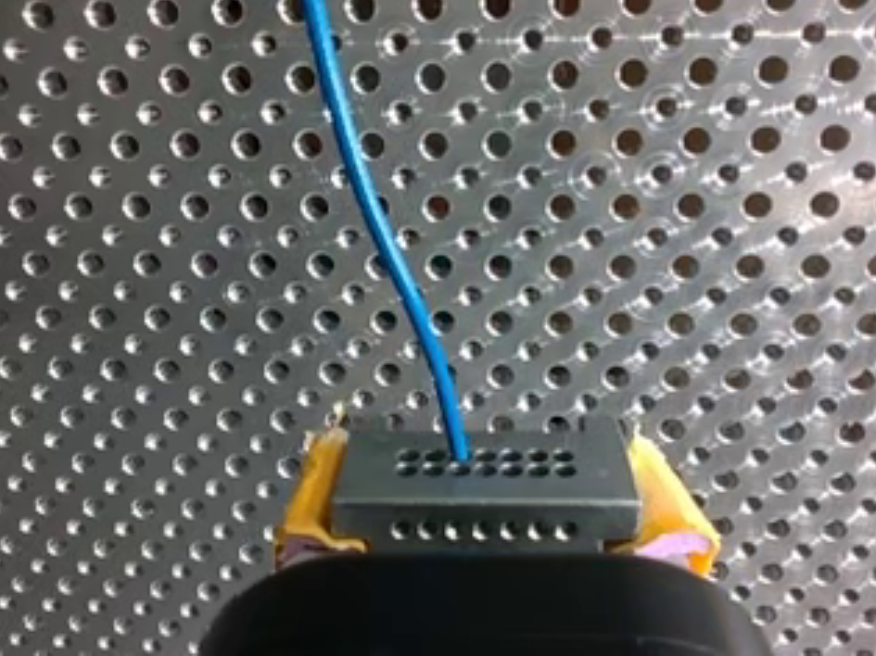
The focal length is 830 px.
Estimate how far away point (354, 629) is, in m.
0.075
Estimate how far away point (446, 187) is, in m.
0.267
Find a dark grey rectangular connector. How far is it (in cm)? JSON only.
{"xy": [540, 496], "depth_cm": 11.1}
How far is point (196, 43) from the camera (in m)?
0.256
